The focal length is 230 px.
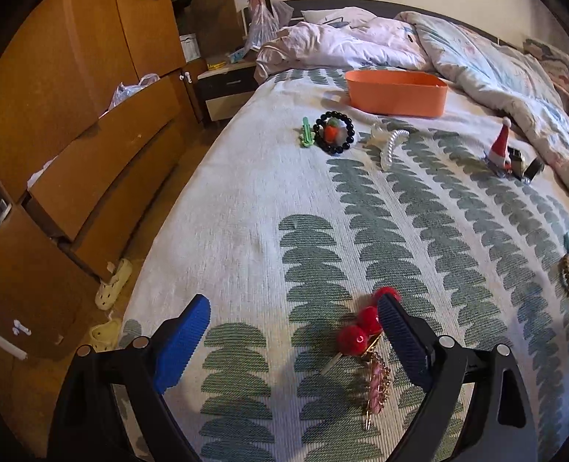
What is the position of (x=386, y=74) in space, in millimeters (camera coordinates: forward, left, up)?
(378, -221, 348)

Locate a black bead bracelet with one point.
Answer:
(333, 132)

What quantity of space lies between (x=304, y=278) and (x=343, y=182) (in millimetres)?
119

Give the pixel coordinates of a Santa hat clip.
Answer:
(500,144)

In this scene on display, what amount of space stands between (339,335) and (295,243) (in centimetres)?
8.5

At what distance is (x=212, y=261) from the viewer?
0.185 metres

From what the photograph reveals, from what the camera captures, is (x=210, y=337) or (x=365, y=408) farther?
(x=210, y=337)

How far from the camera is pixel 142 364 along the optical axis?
0.057 m

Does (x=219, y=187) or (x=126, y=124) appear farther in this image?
(x=126, y=124)

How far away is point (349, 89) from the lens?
1.130 ft

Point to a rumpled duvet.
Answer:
(472, 59)

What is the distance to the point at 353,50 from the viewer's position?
587mm

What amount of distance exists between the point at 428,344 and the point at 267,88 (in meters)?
0.737

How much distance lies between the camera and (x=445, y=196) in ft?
0.644

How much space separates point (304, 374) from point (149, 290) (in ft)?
0.545

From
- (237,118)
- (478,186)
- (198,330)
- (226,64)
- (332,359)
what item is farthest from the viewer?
(226,64)

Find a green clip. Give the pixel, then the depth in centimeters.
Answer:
[306,132], 28.6 centimeters

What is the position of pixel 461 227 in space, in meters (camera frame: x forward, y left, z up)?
(0.169, -0.168, 0.004)

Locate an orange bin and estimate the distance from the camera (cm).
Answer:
(395,91), 29.9 cm

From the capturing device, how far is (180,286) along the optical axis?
0.581 feet

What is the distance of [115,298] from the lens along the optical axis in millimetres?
667

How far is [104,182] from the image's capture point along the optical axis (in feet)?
1.821

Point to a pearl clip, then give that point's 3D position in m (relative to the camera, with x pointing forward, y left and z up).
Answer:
[389, 144], at (0.239, -0.126, 0.104)
